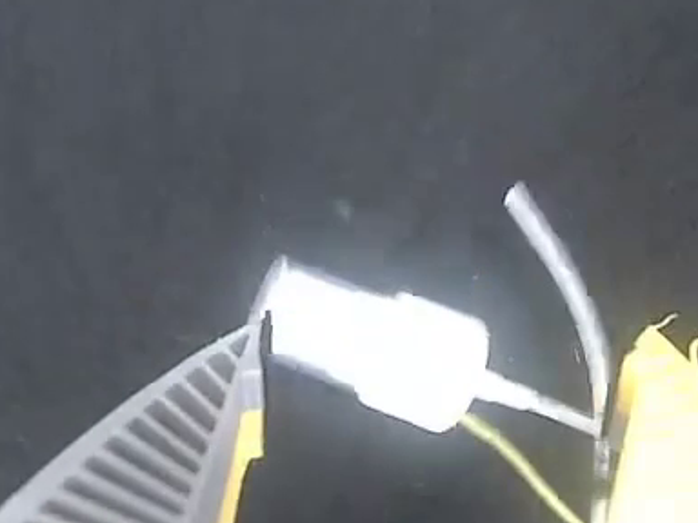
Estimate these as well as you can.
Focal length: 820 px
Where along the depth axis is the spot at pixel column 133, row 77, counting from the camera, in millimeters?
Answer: 142 millimeters
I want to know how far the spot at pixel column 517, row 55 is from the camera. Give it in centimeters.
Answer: 15 centimeters
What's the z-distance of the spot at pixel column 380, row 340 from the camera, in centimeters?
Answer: 16 centimeters
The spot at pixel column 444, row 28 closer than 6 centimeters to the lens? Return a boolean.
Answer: False
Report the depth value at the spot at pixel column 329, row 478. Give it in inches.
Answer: 7 inches
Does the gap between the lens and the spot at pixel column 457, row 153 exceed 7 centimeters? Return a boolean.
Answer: True
